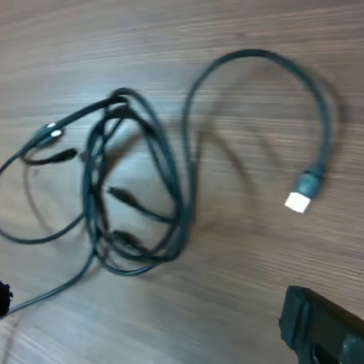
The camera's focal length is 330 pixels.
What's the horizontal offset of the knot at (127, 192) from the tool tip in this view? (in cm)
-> 1.9 cm to the left
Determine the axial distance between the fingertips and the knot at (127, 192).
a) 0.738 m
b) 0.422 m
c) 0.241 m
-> c
